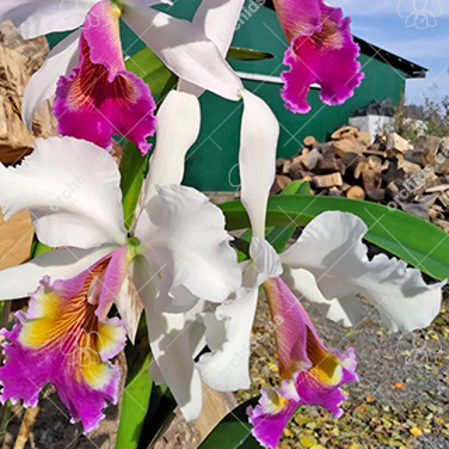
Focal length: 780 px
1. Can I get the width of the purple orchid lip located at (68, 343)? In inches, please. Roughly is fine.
roughly 2 inches
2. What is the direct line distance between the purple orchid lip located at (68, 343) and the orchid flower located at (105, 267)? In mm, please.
roughly 40 millimetres
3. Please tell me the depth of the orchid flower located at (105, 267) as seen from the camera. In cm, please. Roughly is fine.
roughly 38 centimetres
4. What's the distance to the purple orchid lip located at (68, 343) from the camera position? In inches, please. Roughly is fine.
roughly 14 inches
